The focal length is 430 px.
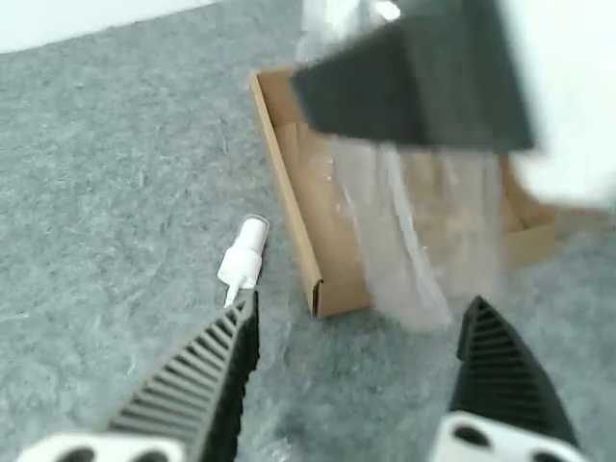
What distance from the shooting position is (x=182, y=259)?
0.323 metres

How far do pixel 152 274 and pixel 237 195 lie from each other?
8.9 cm

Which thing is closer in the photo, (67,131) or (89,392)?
(89,392)

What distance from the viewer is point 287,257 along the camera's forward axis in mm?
310

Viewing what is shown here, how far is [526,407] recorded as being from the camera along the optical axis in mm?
80

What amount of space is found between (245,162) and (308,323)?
15.5cm

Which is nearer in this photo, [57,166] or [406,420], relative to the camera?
[406,420]

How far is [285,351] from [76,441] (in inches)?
8.16

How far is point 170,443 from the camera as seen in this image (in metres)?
0.073

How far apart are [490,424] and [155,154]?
36.1 cm

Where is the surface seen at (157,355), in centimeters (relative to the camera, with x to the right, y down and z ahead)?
(-9.8, 7.9, 28.5)

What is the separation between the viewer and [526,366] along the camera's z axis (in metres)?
0.091

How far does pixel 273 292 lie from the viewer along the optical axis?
0.296 metres

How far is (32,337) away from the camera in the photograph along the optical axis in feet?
0.983

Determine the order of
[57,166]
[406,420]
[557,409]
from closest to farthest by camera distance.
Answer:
[557,409], [406,420], [57,166]

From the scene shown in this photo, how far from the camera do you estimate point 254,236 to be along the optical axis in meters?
0.317

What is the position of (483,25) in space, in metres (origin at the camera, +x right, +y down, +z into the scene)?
(0.026, -0.031, 0.065)

